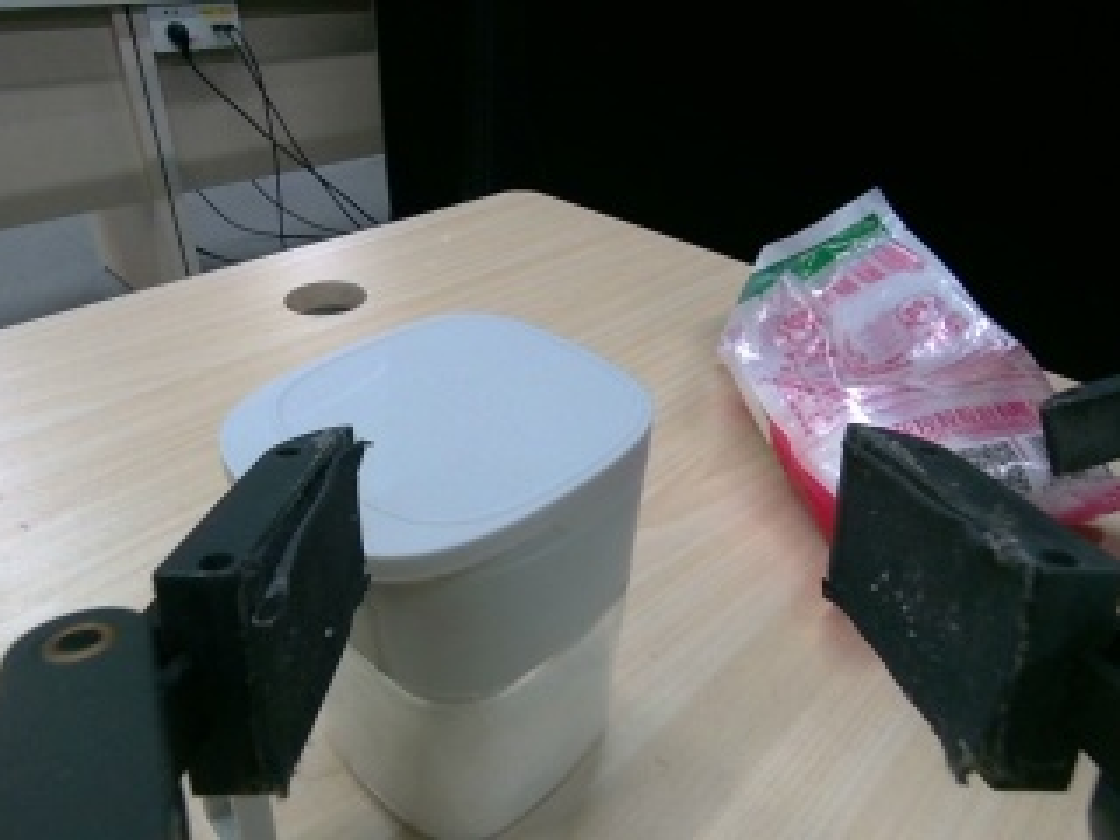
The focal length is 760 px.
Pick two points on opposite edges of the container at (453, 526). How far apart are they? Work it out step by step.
Actual size ≈ 12.7 cm
Opposite edges: (400, 332), (565, 774)
Apparent size = sqrt((565 - 400)^2 + (774 - 332)^2) = 472 px
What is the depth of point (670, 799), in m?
0.213
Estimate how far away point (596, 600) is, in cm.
17.2
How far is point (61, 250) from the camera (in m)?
2.089
